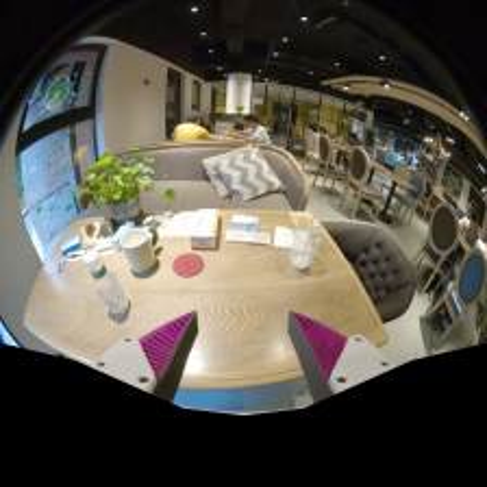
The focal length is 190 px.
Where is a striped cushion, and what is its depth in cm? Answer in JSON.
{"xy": [244, 172], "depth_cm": 129.0}
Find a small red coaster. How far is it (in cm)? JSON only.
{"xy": [190, 266], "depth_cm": 50.4}
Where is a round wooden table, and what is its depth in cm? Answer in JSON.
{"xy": [229, 305], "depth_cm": 41.7}
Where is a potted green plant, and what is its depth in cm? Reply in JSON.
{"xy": [116, 183], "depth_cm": 50.7}
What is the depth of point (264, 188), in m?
1.31
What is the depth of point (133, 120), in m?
1.76
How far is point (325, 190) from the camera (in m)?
3.07
